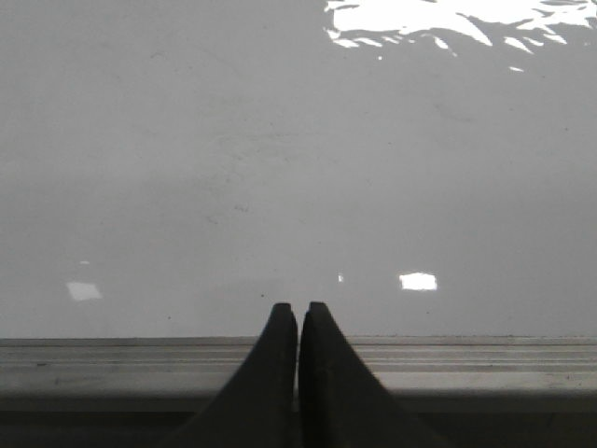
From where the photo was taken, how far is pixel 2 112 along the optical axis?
188 millimetres

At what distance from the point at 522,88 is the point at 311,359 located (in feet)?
0.476

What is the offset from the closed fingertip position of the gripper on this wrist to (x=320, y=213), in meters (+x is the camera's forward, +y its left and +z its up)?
(0.065, -0.009, 0.030)

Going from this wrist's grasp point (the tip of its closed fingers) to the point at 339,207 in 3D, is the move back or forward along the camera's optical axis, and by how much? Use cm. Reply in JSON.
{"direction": "forward", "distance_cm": 6.5}

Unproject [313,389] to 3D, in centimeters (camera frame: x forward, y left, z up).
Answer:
(8.4, -0.3, -3.4)

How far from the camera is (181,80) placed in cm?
18.6

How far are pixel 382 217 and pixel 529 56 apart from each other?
84 millimetres

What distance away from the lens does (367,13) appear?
0.185m

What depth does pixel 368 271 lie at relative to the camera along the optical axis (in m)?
0.180

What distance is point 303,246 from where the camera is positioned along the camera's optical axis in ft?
0.594

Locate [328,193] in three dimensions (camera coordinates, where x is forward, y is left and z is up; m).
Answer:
(0.182, -0.012, 0.005)

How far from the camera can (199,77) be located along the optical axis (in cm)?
18.6

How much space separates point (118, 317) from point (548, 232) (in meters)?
0.169

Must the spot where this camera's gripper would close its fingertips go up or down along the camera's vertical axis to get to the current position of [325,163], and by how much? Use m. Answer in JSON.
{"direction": "up", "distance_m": 0.050}

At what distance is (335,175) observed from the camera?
0.597ft

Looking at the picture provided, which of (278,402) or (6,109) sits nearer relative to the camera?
(278,402)

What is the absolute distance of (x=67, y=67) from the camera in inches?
7.39

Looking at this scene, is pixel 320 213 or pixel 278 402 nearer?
pixel 278 402

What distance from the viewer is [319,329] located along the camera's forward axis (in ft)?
0.318

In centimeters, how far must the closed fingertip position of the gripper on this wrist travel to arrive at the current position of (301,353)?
2.0

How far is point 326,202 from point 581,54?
0.114m

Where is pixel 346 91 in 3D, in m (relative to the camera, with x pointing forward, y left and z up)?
(0.184, -0.019, 0.045)

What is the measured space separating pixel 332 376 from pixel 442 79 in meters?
0.138

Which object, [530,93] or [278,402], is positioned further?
[530,93]

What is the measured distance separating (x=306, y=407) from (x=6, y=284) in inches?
5.93
